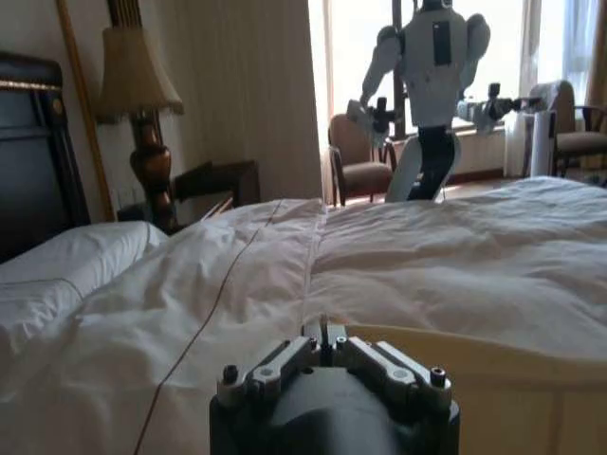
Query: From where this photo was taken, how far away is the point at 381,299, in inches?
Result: The point at 381,299 sits about 26 in away.
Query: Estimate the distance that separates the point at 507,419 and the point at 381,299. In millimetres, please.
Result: Roughly 287 mm in a straight line.
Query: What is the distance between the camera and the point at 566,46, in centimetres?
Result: About 374 cm from the camera.
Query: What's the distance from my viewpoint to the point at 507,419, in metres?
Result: It's about 0.40 m away.
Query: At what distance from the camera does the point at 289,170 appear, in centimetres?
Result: The point at 289,170 sits about 312 cm away.
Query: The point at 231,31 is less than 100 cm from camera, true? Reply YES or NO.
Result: NO.
